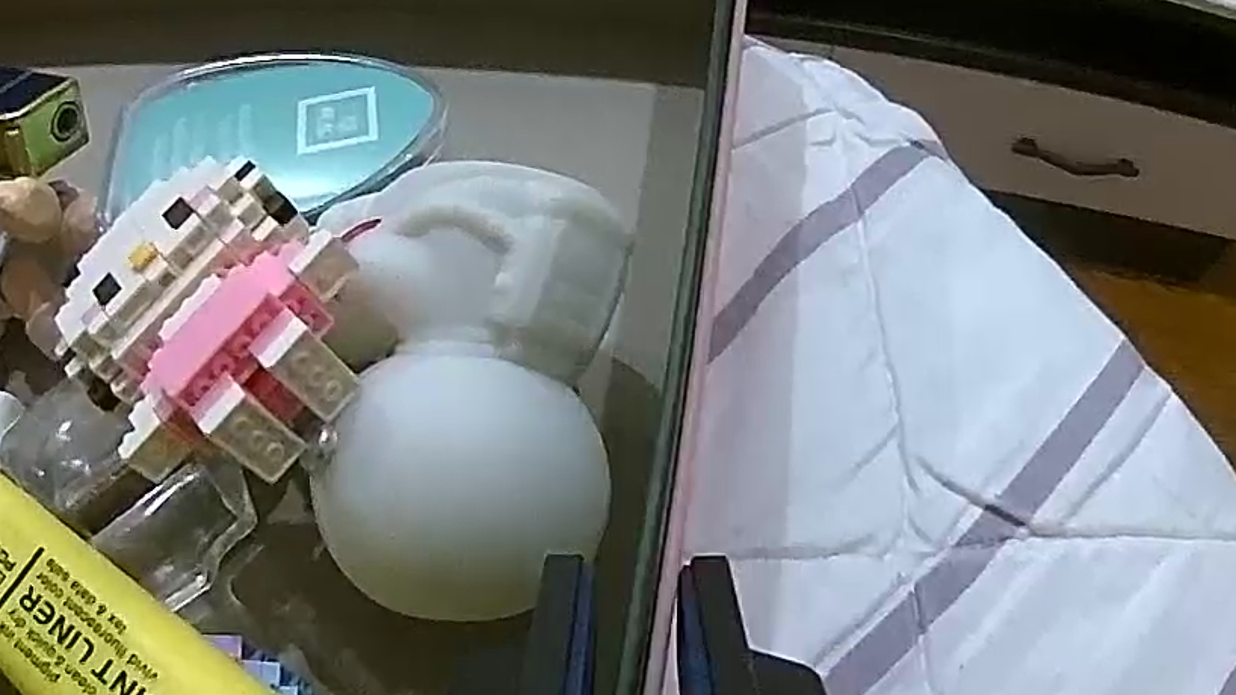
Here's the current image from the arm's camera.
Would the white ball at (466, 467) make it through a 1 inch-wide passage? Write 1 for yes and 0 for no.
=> 0
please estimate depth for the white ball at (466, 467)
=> The depth is 12 centimetres.
